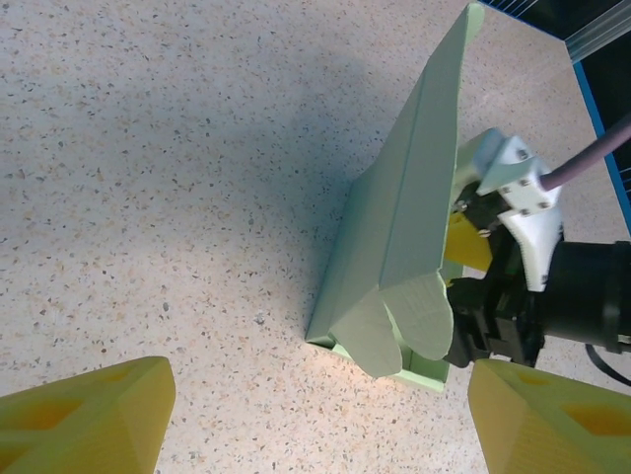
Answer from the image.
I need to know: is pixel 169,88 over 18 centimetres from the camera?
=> yep
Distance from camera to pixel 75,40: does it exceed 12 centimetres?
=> yep
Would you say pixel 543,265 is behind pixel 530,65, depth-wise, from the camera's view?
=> nope
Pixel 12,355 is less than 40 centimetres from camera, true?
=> yep
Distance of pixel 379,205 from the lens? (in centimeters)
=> 21.7 centimetres
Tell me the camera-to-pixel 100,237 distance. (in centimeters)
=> 23.4 centimetres
